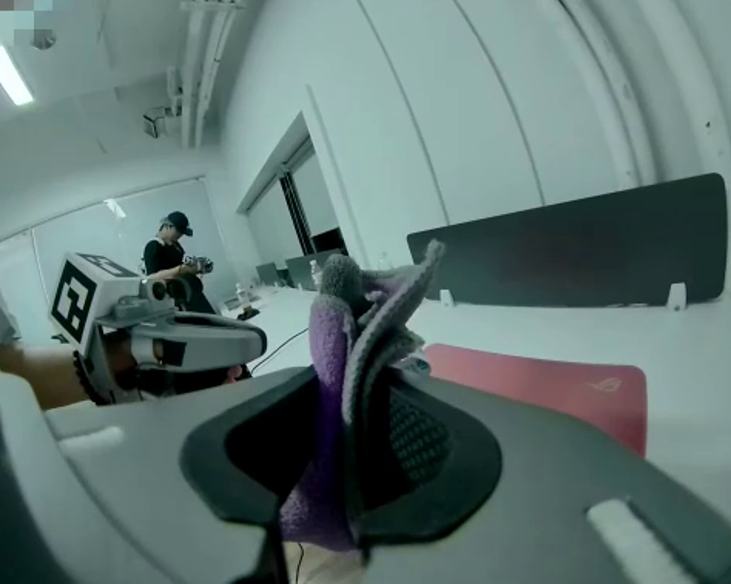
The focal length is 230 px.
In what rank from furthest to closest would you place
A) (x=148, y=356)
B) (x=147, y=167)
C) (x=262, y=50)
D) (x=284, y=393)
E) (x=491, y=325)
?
(x=147, y=167)
(x=262, y=50)
(x=491, y=325)
(x=148, y=356)
(x=284, y=393)

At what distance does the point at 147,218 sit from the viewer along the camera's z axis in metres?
2.018

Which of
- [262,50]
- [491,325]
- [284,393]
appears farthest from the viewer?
[262,50]

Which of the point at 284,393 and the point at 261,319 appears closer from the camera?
the point at 284,393

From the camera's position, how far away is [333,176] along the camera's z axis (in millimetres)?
1027

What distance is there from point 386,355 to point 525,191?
685mm

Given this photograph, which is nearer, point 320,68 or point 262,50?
point 320,68

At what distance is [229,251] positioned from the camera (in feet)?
8.617

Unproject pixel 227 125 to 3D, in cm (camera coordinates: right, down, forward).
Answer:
(-153.3, -181.3, 190.3)

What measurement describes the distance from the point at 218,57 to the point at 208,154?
1514 millimetres

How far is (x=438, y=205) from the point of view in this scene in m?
0.748

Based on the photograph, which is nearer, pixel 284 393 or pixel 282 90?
pixel 284 393

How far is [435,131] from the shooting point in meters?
0.626

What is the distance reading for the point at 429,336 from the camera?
2.083 ft

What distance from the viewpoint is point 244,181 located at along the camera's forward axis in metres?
2.005

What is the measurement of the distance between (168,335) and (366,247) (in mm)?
1005

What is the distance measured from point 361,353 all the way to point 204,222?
3189mm

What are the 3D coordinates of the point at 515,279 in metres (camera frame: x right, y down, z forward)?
(0.392, -0.022, 0.557)

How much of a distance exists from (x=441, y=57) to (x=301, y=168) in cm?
130.7

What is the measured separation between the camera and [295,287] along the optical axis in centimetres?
179.3

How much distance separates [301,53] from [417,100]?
822mm

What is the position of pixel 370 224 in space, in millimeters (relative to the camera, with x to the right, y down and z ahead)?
(27, -305, 1014)

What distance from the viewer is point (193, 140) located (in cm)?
212.7
